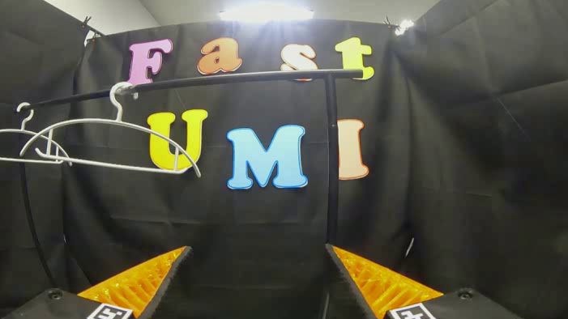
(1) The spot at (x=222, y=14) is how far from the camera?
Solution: 264.1 centimeters
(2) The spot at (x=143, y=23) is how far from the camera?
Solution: 249.8 centimeters
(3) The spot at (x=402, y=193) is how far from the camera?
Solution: 97.5 centimeters
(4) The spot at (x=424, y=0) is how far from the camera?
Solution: 217.1 centimeters
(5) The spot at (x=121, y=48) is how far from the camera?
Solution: 113.2 centimeters
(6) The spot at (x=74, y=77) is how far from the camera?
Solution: 105.9 centimeters
